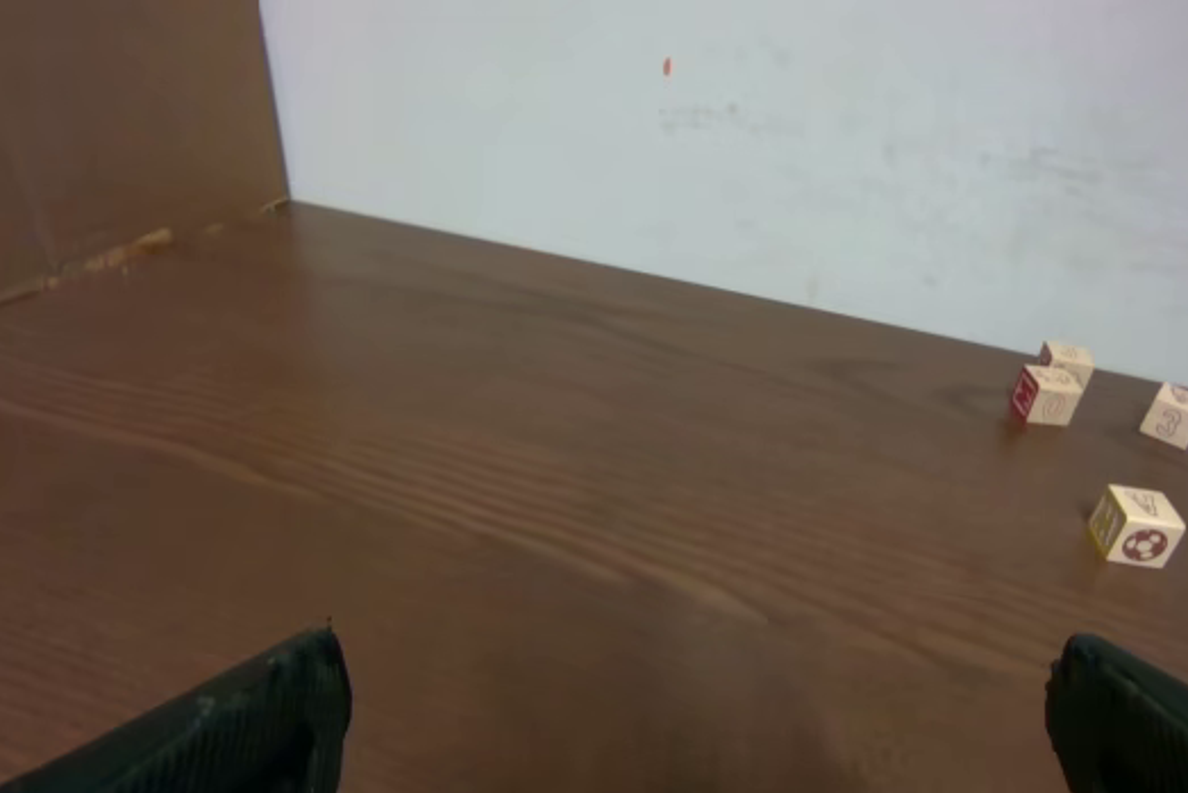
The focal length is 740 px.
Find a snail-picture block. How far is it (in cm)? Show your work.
Pixel: (1046, 394)
Edges: (1017, 387), (1075, 406)
Apparent span = sqrt((1075 - 1017)**2 + (406 - 387)**2) = 61 px
Actual span ~ 3.9 cm
Depth = focal length * actual span / apparent span = 740 * 3.9 / 61 = 47.3 cm
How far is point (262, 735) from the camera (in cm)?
7.7
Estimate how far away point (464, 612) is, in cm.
31.1
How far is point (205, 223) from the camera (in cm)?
62.0
